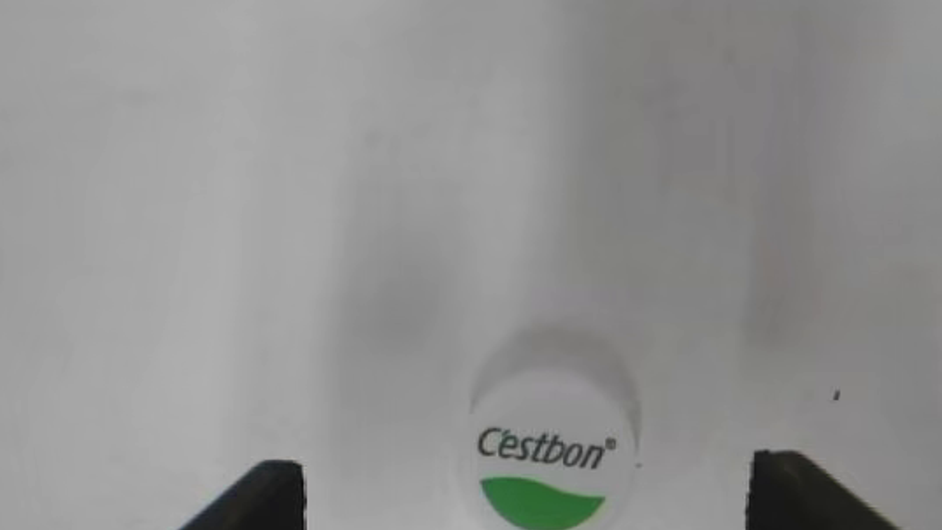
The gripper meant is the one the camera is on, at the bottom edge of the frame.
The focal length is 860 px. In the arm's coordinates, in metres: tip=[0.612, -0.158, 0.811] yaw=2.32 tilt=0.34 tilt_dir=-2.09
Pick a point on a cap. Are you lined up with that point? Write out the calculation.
Cap: at (553, 460)
Spot straight below the gripper: (534, 494)
Offset right in the image ≈ 0.003 m
Offset up in the image ≈ 0.006 m
Image right, in the arm's axes = (cos(yaw), sin(yaw)) = (cos(2.32), sin(2.32)) = (-0.681, 0.732)
Image up, in the arm's axes = (-sin(yaw), cos(yaw)) = (-0.732, -0.681)
Move = offset right × image right + offset up × image up = 0.003 × (-0.681, 0.732) + 0.006 × (-0.732, -0.681) = (-0.006, -0.002) m
Target = tip + move = (0.612, -0.158) + (-0.006, -0.002) = (0.606, -0.160) m
Distance to move = √((-0.006)² + (-0.002)²) = 0.006 m
Lined up (within 0.02 m)? 0.006 < 0.02, so yes
